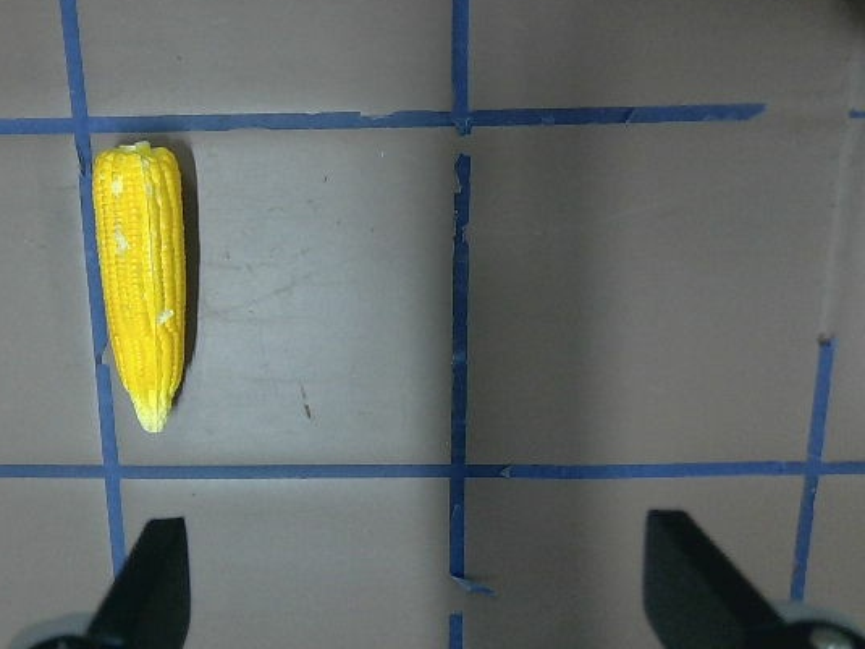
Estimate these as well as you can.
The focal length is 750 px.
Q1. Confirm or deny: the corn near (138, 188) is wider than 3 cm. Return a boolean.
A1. True

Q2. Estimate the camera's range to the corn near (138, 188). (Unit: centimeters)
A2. It's roughly 43.4 cm from the lens.

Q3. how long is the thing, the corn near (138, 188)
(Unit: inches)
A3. 7.2 in.

